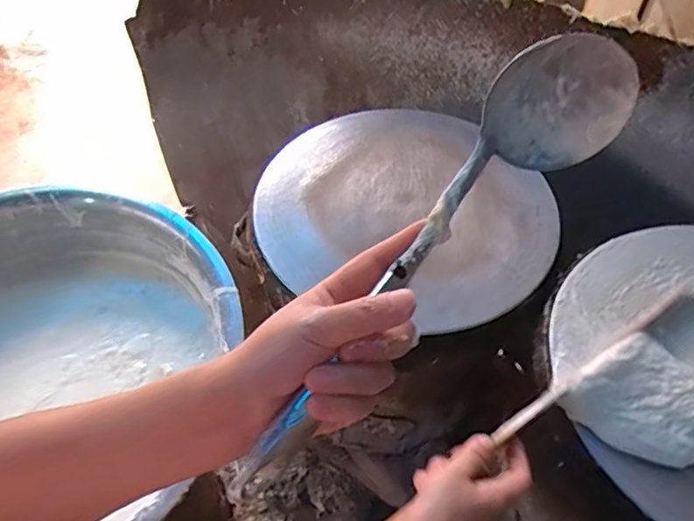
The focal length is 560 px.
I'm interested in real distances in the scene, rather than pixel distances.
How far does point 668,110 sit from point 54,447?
811 millimetres

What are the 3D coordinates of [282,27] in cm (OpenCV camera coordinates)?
(-11.3, -40.6, 95.9)

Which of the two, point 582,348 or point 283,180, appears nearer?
point 582,348

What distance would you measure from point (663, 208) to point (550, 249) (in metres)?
0.323

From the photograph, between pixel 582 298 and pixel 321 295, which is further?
pixel 582 298

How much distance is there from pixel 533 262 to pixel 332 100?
1.868 ft

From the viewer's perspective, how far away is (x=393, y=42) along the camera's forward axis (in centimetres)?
94.0

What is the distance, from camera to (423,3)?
2.813ft

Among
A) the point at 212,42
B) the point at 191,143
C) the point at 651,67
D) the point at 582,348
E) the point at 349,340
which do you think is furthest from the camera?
the point at 191,143

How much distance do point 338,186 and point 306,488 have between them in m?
0.610

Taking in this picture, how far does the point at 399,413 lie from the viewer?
78.5 centimetres

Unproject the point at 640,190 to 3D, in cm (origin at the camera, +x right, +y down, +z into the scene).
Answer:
(45.6, -11.0, 87.2)

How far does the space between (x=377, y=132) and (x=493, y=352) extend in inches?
13.39

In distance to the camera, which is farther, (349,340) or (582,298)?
(582,298)

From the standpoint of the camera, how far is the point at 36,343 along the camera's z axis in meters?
0.851

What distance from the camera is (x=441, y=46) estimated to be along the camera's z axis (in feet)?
2.965

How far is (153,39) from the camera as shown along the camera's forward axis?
3.006 ft

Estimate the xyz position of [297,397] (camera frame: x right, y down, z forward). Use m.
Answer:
(-0.026, 0.072, 0.294)

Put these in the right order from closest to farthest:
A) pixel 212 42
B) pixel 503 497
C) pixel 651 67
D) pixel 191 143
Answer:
pixel 503 497 < pixel 651 67 < pixel 212 42 < pixel 191 143

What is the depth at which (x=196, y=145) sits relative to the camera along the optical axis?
1124mm

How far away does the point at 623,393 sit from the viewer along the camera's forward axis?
51.5 cm

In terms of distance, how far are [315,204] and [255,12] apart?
447mm

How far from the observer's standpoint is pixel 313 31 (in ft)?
3.139
